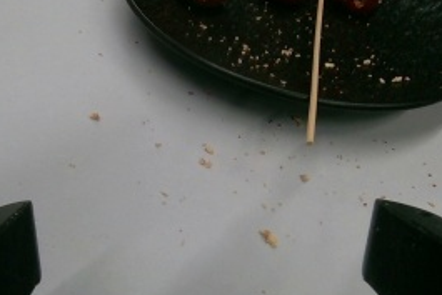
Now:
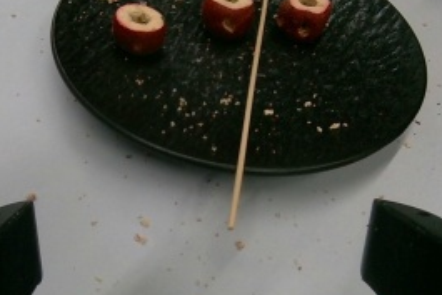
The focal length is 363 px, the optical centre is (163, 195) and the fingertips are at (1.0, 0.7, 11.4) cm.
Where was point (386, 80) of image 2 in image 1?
out of view
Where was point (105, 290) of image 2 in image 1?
[172, 205]
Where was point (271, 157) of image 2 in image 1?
[338, 95]
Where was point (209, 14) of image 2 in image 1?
out of view
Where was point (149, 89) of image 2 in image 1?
[213, 33]
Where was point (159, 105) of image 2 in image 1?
[224, 47]
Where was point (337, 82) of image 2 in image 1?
[394, 48]
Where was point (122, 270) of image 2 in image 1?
[188, 188]
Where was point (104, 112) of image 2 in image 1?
[175, 39]
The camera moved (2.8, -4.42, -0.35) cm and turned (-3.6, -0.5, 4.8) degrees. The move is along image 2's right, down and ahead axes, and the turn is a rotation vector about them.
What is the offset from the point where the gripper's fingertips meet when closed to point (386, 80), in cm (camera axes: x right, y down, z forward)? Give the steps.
Match in image 1: out of view, so can't triangulate
Depth ~ 19.6 cm
Right of the camera = (x - centre x) * depth / focal length = (386 - 163) * 19.6 / 363 = 12.0 cm
Down from the camera = (y - centre y) * depth / focal length = (80 - 195) * 19.6 / 363 = -6.2 cm
Offset = (right, down, depth) - fingertips = (12.0, -6.2, 19.6) - (1.0, 0.7, 11.4) = (11.0, -6.9, 8.2) cm
Is that point where the fingertips would close? no
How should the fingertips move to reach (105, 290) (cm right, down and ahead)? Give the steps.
Match in image 1: (172, 205)
Lens distortion: small
With the camera's turn undone = (172, 205) rotated by (3.6, 0.5, -4.8) degrees = (175, 181)
Parallax in y = 181 - 290 = -109 px
Pixels from centre = 181 - 195 = -14 px
Depth = (focal length * move down - pixels from centre * move ahead) / parallax = (363 * (-4.42) - (-14) * (-0.35)) / (-109) = (-1604.46 - 4.9) / (-109) = -1609.36 / (-109) = 14.8 cm
Right of the camera = (x - centre x) * depth / focal length = (105 - 163) * 14.8 / 363 = -2.4 cm
Down from the camera = (y - centre y) * depth / focal length = (290 - 195) * 14.8 / 363 = 3.9 cm
Offset = (right, down, depth) - fingertips = (-2.4, 3.9, 14.8) - (1.0, 0.7, 11.4) = (-3.4, 3.2, 3.4) cm
Is that point where the fingertips would close? no
